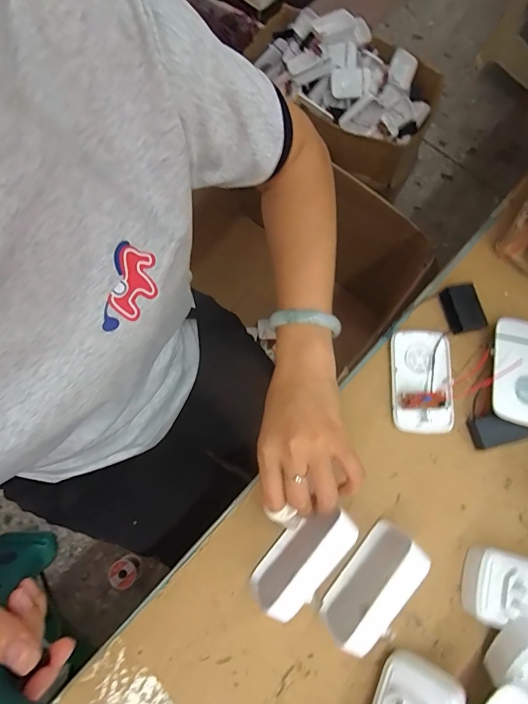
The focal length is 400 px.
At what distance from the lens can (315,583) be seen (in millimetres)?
304

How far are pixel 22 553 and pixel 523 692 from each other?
1.240 feet

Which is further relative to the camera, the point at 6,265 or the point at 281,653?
the point at 281,653

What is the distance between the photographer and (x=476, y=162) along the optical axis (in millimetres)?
1292

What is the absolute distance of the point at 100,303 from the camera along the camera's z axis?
255 mm

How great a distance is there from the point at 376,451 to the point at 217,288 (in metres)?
0.343

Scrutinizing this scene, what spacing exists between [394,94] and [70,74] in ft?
3.173

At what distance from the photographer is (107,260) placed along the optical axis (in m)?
0.247

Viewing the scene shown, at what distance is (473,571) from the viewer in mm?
340

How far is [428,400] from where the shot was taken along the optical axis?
371 mm

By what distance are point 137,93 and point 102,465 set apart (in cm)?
39.4

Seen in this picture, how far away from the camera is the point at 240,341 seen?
0.605m

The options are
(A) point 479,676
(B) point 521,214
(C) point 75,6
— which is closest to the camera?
(C) point 75,6

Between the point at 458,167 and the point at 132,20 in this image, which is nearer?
the point at 132,20

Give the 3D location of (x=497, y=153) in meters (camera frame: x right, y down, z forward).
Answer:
(0.733, -0.623, 1.271)

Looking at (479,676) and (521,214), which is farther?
(521,214)

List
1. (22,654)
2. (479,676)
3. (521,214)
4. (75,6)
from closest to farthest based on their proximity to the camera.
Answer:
(75,6) < (22,654) < (479,676) < (521,214)

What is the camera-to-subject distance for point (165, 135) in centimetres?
23.1

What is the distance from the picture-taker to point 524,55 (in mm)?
1294

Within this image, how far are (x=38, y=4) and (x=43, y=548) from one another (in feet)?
1.065

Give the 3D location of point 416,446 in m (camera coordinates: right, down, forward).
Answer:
(0.142, 0.088, 0.377)

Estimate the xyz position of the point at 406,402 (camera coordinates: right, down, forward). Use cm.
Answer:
(13.0, 4.6, 36.9)

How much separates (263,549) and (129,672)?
0.142m
